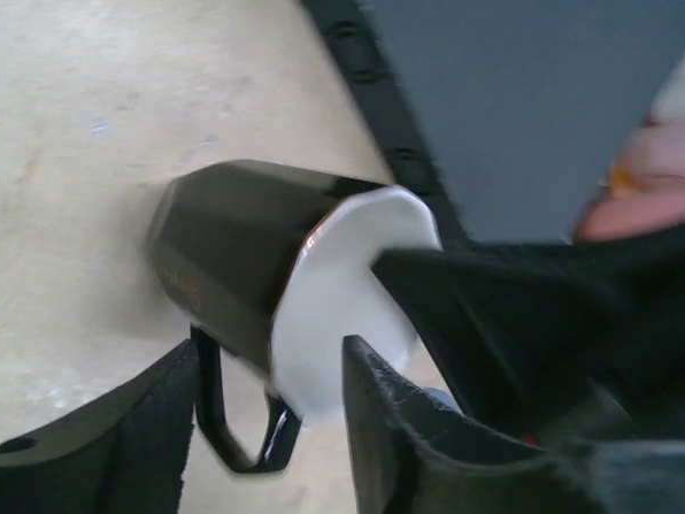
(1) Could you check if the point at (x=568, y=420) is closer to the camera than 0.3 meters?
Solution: Yes
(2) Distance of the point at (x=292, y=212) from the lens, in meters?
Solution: I'd say 0.157 meters.
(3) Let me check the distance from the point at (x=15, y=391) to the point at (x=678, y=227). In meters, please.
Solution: Around 0.246 meters, point to point.
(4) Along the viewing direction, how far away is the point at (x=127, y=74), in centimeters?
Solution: The depth is 21.5 centimeters.
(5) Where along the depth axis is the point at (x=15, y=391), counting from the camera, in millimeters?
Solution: About 202 millimeters from the camera.
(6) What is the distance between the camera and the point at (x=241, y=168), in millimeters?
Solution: Roughly 200 millimeters.
